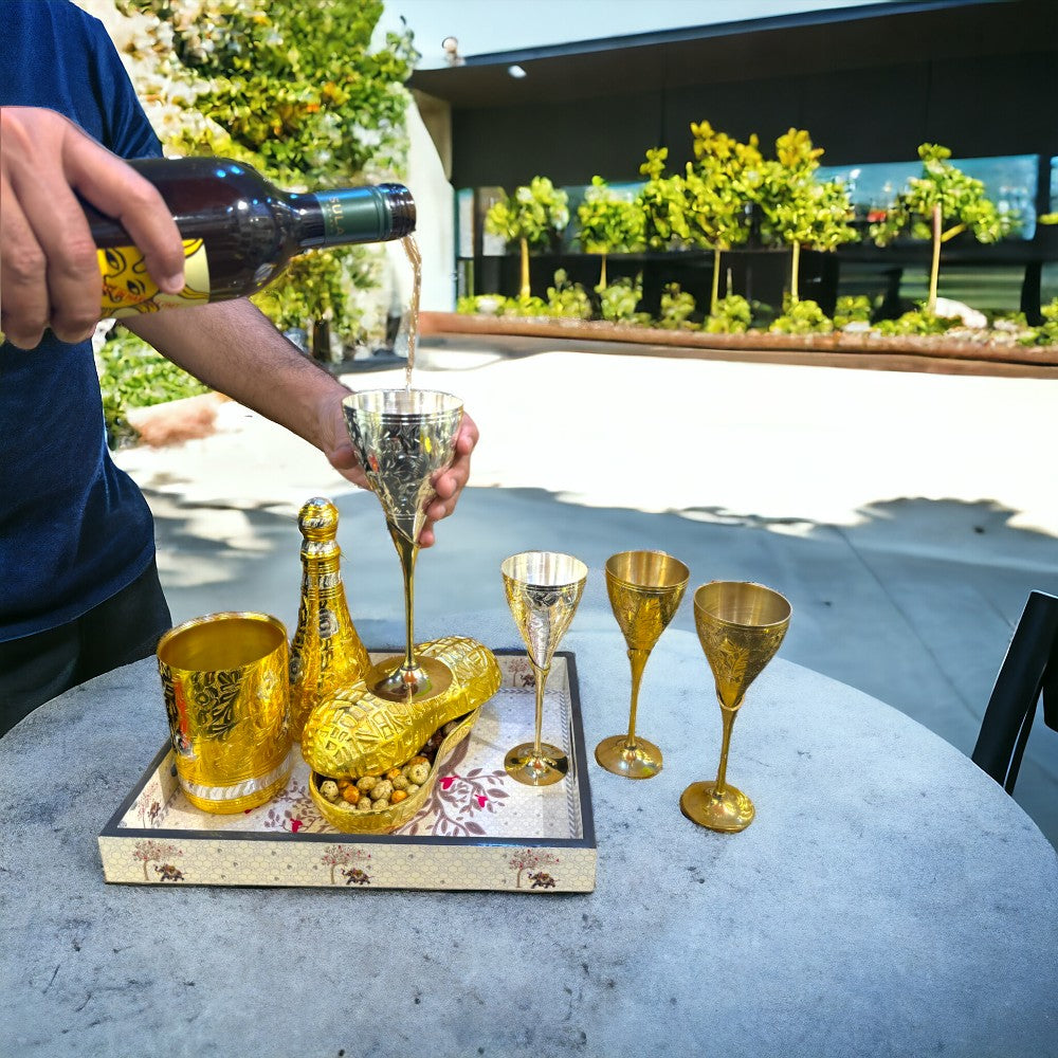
length estimate for the decorative serving tray - 29 centimeters
the engraved gold tumbler located at <227, 708> length estimate - 12 centimeters
required jaw opening for the engraved gold tumbler located at <227, 708> - 7 centimeters
depth reading for the gold shell-shaped bowl located at <395, 725> - 82 centimeters
